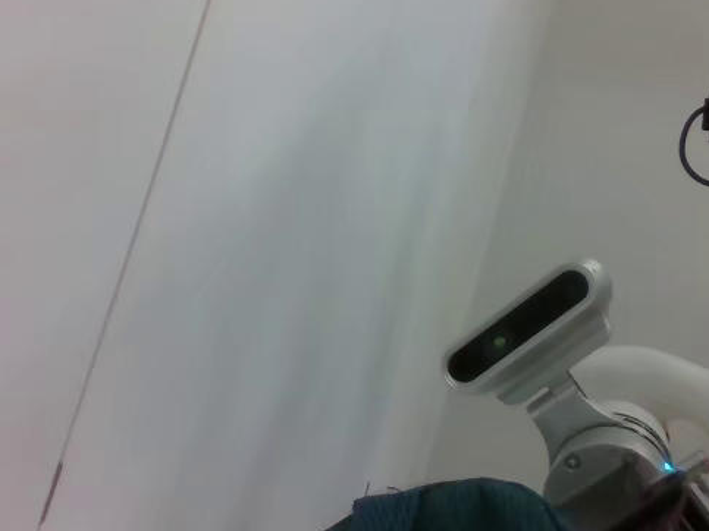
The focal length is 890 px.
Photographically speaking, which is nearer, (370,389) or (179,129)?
(179,129)

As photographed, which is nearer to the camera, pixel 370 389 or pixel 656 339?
pixel 370 389

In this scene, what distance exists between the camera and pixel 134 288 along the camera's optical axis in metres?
0.681

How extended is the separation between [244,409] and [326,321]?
19.5 cm

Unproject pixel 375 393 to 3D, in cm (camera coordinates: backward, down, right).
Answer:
(-128.0, 18.5, 3.0)

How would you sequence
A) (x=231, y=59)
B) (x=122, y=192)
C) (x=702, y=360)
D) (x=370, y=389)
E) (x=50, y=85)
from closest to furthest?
(x=50, y=85), (x=122, y=192), (x=231, y=59), (x=370, y=389), (x=702, y=360)

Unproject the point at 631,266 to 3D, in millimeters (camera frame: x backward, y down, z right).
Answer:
(-1692, 2, 524)

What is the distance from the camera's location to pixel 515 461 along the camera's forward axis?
162.5 cm

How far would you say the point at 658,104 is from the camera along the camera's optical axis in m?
1.765

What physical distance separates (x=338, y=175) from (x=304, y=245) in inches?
3.92

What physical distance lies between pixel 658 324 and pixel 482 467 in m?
0.419

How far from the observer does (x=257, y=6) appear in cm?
77.1

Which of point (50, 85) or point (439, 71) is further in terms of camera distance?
point (439, 71)

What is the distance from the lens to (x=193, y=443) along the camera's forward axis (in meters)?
0.813

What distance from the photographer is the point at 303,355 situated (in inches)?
39.81

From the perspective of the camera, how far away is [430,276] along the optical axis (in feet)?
4.698

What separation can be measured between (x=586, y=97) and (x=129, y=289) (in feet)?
4.389

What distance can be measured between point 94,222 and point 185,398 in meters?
0.221

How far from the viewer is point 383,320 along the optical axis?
4.128ft

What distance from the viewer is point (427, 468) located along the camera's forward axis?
1655mm

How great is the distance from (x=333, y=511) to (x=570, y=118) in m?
0.978

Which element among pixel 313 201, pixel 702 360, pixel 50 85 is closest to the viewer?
pixel 50 85

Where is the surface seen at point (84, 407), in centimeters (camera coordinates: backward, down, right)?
(-65.4, 10.3, -19.6)
